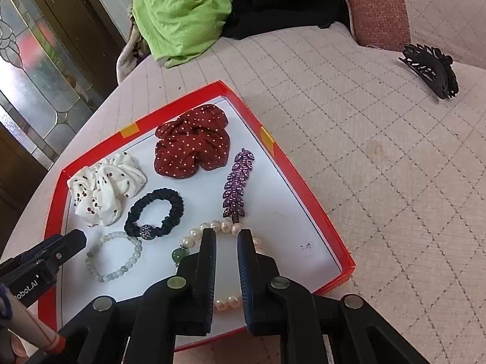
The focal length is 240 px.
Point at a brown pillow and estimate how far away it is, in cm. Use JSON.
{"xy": [376, 2], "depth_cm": 25.4}
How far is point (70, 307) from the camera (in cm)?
17.6
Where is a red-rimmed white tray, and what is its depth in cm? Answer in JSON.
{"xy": [338, 256], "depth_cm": 12.9}
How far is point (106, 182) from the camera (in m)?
0.21
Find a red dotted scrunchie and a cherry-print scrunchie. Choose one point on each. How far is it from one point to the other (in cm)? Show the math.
Red dotted scrunchie: at (195, 146), depth ≈ 20.6 cm
Cherry-print scrunchie: at (107, 191), depth ≈ 21.1 cm
Difference across the image ≈ 9.6 cm
Depth difference = 21.1 - 20.6 = 0.5 cm
Distance = √(difference across the image² + depth difference²) = √(9.6² + 0.5²) = 9.6 cm
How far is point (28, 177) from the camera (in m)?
0.62
